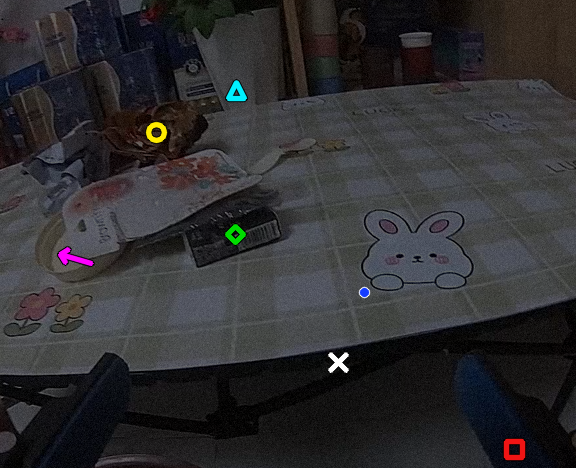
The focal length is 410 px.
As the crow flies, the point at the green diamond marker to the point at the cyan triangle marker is 53cm.
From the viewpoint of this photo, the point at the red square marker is 7cm away.
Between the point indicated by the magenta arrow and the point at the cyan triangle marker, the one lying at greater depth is the point at the cyan triangle marker.
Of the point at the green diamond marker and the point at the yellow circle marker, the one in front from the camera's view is the point at the green diamond marker.
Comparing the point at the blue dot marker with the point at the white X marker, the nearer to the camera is the point at the white X marker.
